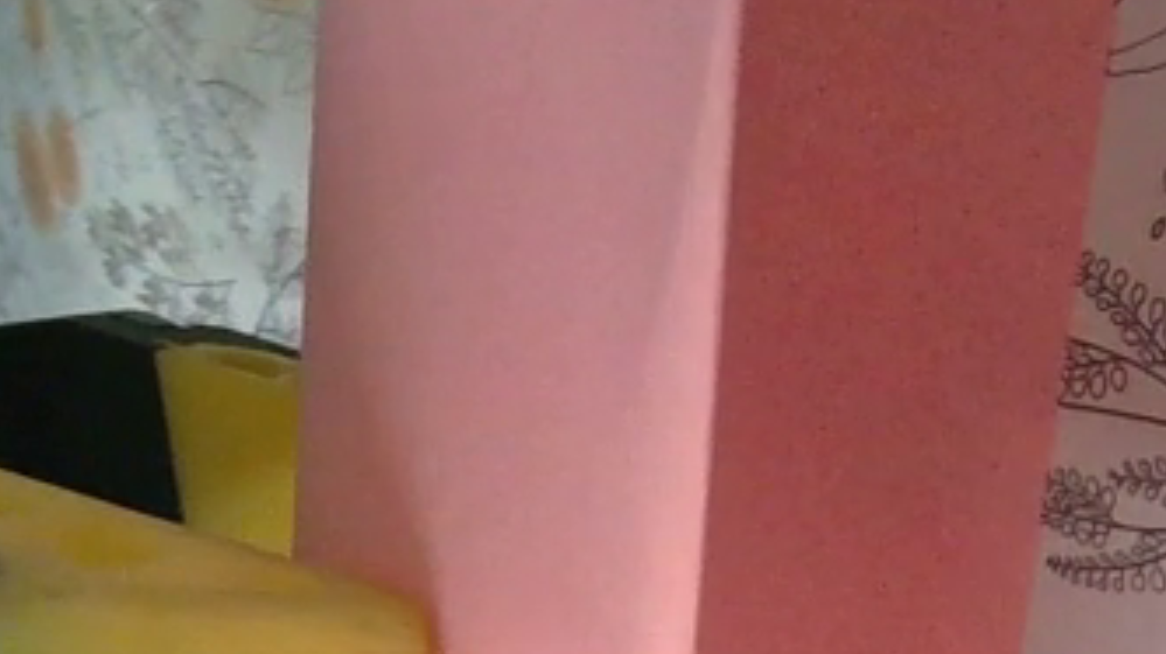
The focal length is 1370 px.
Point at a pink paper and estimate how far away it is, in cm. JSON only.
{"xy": [614, 201], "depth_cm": 10.1}
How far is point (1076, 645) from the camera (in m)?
0.139
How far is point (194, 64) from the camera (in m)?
0.298
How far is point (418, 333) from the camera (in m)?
0.118
